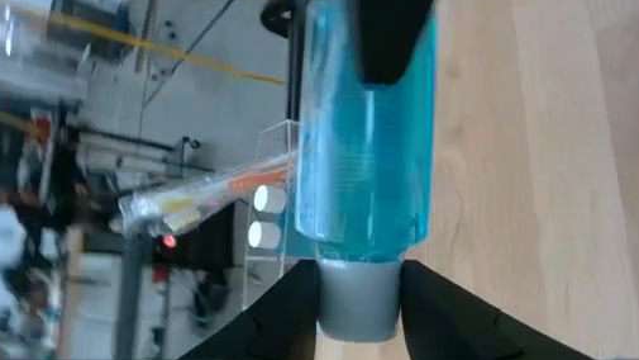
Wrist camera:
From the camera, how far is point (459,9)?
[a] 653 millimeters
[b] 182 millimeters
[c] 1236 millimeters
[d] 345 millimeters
d
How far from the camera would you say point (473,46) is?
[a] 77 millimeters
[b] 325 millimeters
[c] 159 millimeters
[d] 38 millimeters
b
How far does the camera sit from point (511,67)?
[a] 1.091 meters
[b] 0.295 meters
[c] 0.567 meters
b
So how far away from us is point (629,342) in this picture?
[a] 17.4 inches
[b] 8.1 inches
b
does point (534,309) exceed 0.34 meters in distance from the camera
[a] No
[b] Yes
a
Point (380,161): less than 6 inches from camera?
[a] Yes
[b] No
a
